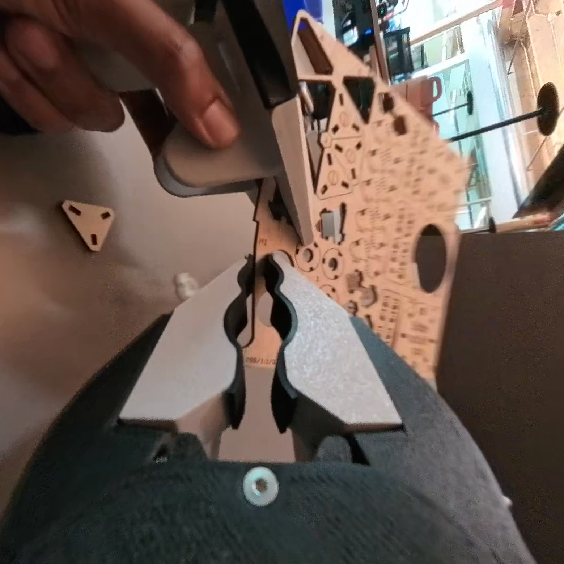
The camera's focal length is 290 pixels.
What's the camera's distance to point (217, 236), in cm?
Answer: 26.4 centimeters.
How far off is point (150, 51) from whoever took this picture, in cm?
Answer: 8.9 centimeters.
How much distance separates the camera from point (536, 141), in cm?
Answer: 518.5 centimeters.
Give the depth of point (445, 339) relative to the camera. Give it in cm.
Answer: 39.7 centimeters.
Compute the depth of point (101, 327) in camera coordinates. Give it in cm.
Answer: 15.8 centimeters.
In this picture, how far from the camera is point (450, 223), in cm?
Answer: 20.1 centimeters.
